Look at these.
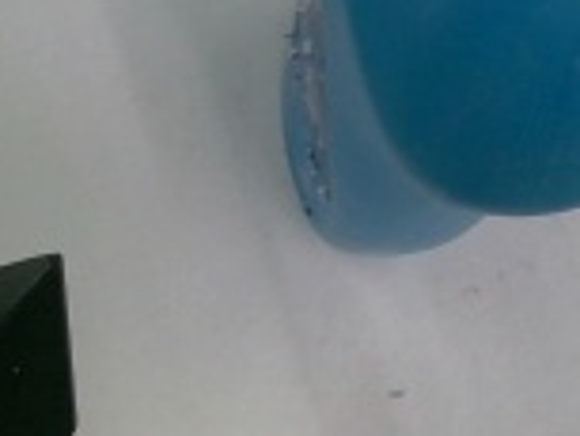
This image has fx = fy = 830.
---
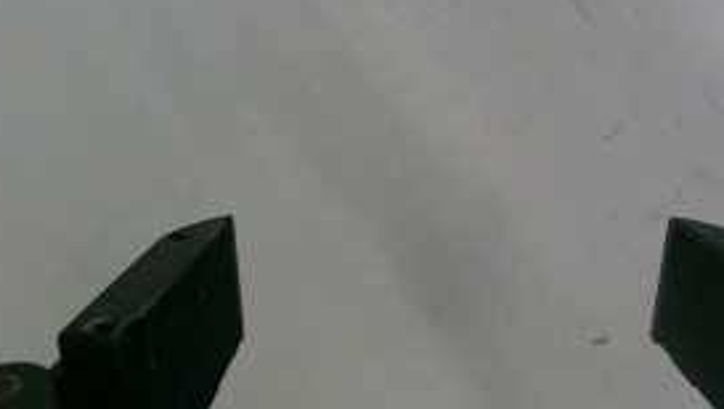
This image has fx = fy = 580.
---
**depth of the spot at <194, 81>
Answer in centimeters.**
17.3 centimeters

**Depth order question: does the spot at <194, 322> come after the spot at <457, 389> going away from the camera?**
no

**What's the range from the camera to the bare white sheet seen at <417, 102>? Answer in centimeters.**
16.8 centimeters

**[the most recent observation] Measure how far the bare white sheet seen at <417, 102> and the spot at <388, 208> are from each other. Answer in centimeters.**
3.2 centimeters

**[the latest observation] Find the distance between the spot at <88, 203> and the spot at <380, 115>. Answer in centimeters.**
9.3 centimeters

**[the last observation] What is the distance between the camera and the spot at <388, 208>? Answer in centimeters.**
17.1 centimeters

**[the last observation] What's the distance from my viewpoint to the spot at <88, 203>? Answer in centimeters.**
18.0 centimeters

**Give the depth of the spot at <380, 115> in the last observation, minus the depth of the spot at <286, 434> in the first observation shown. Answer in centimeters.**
-8.1 centimeters

